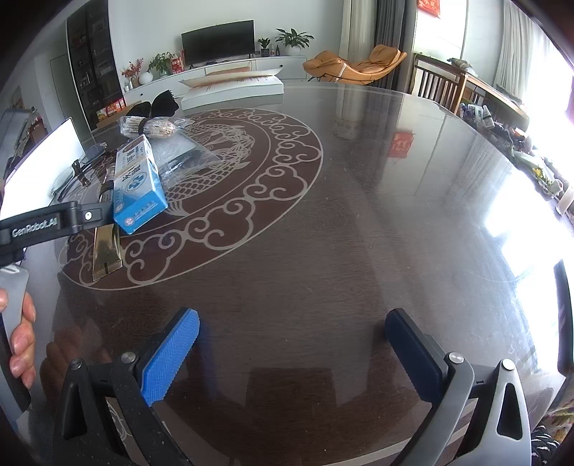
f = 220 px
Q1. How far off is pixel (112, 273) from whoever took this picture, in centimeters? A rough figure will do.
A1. Its depth is about 13 cm.

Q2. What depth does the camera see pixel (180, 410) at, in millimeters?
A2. Maybe 80 mm.

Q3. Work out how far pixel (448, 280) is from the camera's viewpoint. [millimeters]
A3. Roughly 125 mm from the viewpoint.

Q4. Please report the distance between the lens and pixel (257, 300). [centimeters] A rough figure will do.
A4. It's roughly 12 cm from the lens.

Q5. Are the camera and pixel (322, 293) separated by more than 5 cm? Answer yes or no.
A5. Yes.

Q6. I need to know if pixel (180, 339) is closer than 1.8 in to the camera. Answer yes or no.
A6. No.

